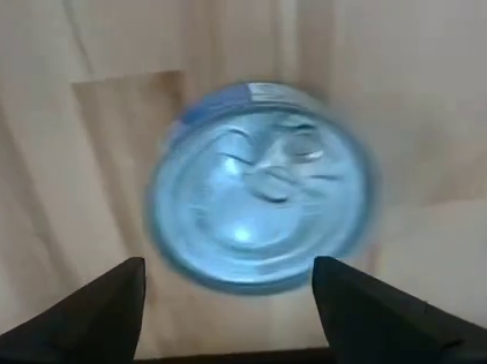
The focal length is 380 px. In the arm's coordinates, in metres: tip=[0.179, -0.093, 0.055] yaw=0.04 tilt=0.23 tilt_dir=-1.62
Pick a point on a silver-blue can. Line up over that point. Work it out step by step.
Silver-blue can: pixel (257, 183)
Going straight down, the gripper lands at: (227, 184)
Error right in the image: about 0.012 m
Error up in the image: about 0.001 m
Image right, in the arm's axes = (cos(yaw), sin(yaw)) = (cos(0.04), sin(0.04)) = (0.999, 0.040)
Image up, in the arm's axes = (-sin(yaw), cos(yaw)) = (-0.040, 0.999)
Move = error right * image right + error up * image up = 0.012 * (0.999, 0.040) + 0.001 * (-0.040, 0.999) = (0.012, 0.001) m
Goal = tip + move = (0.179, -0.093) + (0.012, 0.001) = (0.191, -0.092) m
Distance to move = sqrt(0.012^2 + 0.001^2) = 0.012 m
Lined up already (within 0.02 m)? 0.012 < 0.02, so yes
